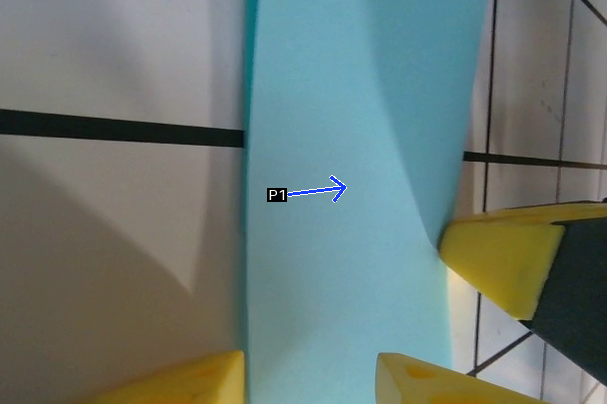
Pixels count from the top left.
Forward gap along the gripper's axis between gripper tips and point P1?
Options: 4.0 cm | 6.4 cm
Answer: 4.0 cm
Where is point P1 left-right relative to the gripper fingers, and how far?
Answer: right by 1.0 cm
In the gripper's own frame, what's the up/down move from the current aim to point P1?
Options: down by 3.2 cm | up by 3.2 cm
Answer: up by 3.2 cm
